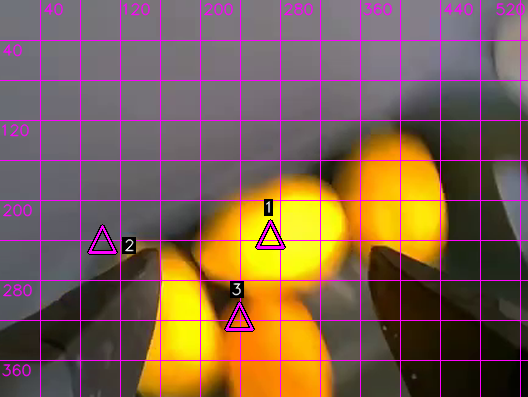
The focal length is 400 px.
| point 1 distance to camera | 169 mm |
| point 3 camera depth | 182 mm |
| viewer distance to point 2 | 194 mm |
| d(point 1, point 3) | 43 mm |
